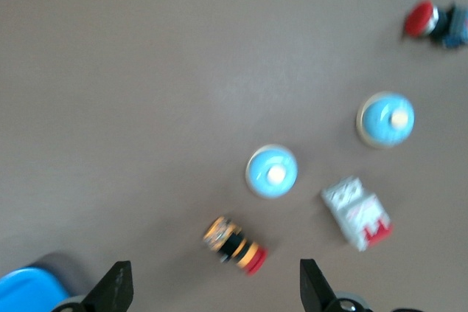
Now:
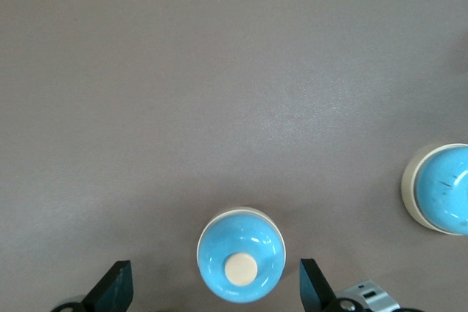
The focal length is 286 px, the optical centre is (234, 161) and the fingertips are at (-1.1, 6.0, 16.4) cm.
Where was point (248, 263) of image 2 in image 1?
[279, 171]
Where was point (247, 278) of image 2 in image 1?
[280, 179]
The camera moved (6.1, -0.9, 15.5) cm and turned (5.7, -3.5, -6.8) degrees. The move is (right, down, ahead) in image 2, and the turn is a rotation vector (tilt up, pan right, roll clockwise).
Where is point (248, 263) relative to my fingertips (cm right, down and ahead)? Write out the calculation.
Same point in image 1: (279, 171)
Lens distortion: small
Without the rotation = (279, 171) rotated by (-5.7, 3.5, 6.8) degrees = (294, 206)
Disparity in y = 206 - 263 = -57 px
Pixels from centre = 206 - 161 = 45 px
Depth = (focal length * move down - pixels from centre * move ahead) / disparity = (286 * (-0.9) - 45 * 15.5) / (-57) = (-257.4 - 697.5) / (-57) = -954.9 / (-57) = 16.8 cm
Right of the camera = (x - centre x) * depth / focal length = (248 - 234) * 16.8 / 286 = 0.8 cm
Down from the camera = (y - centre y) * depth / focal length = (263 - 161) * 16.8 / 286 = 6.0 cm
From the fingertips = (right, down, depth) - fingertips = (0.8, 6.0, 16.8) - (-1.1, 6.0, 16.4) = (1.9, 0.0, 0.4) cm
Would closing now pinch that exact spot? yes
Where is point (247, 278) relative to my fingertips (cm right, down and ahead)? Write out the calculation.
Same point in image 1: (280, 179)
Lens distortion: small
Without the rotation = (280, 179) rotated by (-5.7, 3.5, 6.8) degrees = (295, 215)
Disparity in y = 215 - 278 = -63 px
Pixels from centre = 215 - 161 = 54 px
Depth = (focal length * move down - pixels from centre * move ahead) / disparity = (286 * (-0.9) - 54 * 15.5) / (-63) = (-257.4 - 837) / (-63) = -1094.4 / (-63) = 17.4 cm
Right of the camera = (x - centre x) * depth / focal length = (247 - 234) * 17.4 / 286 = 0.8 cm
Down from the camera = (y - centre y) * depth / focal length = (278 - 161) * 17.4 / 286 = 7.1 cm
From the fingertips = (right, down, depth) - fingertips = (0.8, 7.1, 17.4) - (-1.1, 6.0, 16.4) = (1.9, 1.1, 1.0) cm
Would closing now pinch that exact spot? maybe
